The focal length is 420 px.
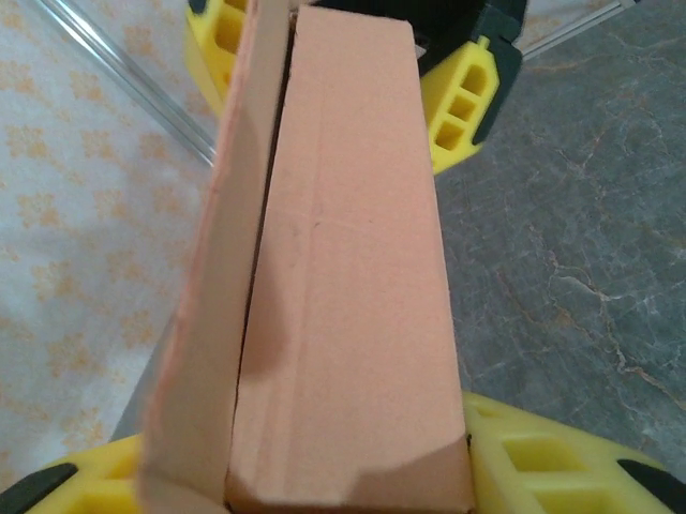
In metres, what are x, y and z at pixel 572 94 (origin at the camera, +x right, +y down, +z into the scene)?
(0.223, -0.155, 0.396)

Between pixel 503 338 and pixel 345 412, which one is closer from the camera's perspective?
pixel 345 412

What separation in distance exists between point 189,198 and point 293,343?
0.728 m

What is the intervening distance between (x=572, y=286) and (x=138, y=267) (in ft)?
1.879

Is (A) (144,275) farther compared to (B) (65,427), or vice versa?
(A) (144,275)

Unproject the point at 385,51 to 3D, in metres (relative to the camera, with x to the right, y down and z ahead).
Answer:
(0.013, -0.057, 0.117)

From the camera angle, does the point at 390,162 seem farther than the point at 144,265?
No

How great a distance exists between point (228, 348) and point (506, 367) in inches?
9.87

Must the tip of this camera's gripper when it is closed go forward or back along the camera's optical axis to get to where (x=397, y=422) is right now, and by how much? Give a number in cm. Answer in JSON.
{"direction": "back", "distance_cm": 2.9}

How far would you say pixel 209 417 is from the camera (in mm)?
58

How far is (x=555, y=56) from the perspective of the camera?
44.9 cm

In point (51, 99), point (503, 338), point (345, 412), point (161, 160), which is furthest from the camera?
point (161, 160)

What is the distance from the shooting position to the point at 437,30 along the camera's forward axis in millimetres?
183

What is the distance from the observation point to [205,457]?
0.056 m

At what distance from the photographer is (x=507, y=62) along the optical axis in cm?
16.4

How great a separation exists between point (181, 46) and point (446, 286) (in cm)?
70.1

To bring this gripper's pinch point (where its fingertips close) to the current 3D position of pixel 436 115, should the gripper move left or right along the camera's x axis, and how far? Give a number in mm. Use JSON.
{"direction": "right", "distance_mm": 37}

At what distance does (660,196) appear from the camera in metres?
0.280

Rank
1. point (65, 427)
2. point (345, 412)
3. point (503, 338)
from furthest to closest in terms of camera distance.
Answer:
point (65, 427), point (503, 338), point (345, 412)

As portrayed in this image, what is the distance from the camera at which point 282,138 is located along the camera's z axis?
0.094m

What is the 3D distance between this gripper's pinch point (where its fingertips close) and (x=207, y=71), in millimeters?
117

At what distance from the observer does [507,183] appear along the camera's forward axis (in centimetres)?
37.7

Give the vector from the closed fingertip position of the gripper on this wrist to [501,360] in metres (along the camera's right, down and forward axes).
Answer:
(0.107, 0.033, 0.186)

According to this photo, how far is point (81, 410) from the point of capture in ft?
1.684

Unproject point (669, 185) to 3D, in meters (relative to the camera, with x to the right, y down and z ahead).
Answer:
(0.224, -0.049, 0.282)
